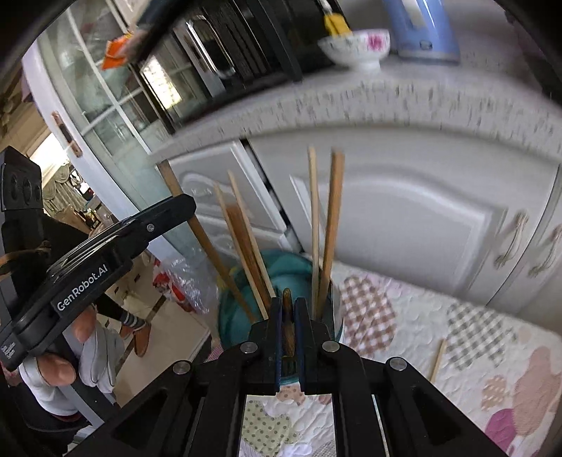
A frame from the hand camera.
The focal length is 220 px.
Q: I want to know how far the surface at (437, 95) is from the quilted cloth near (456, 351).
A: 11.1 in or so.
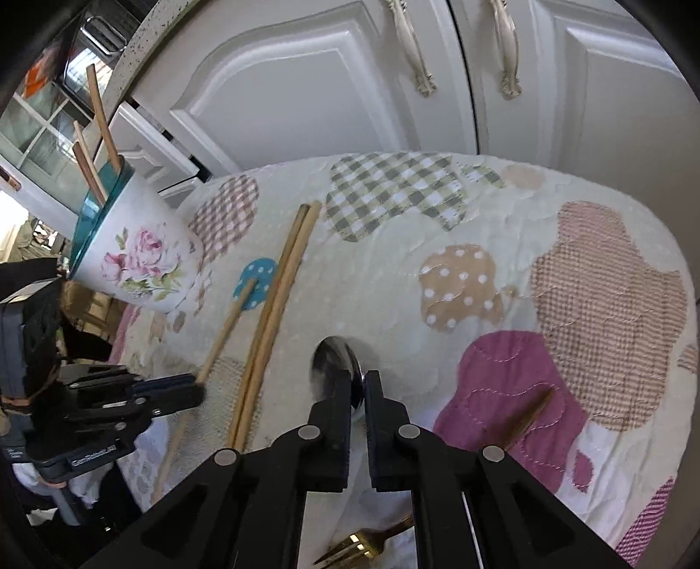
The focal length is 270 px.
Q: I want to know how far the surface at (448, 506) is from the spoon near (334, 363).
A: 3.5 in or so.
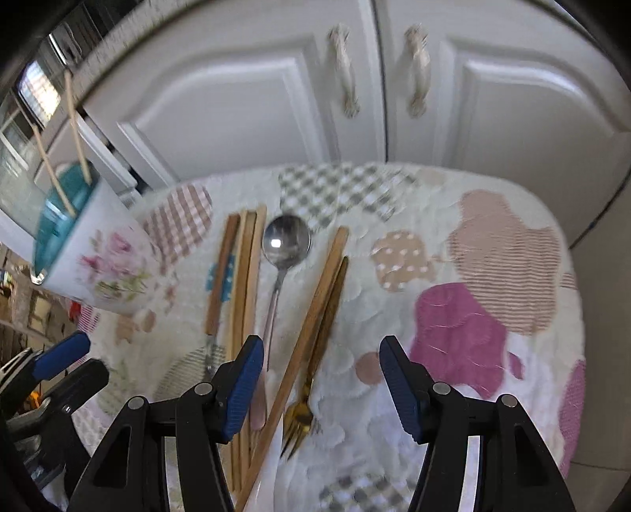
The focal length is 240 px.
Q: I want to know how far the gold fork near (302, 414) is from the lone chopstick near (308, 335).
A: 2.1 in or so.
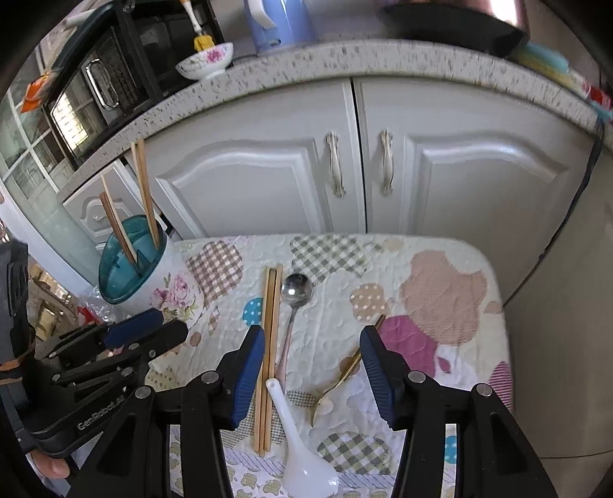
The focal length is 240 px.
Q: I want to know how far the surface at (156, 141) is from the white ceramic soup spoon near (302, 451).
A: 19.2 in or so.
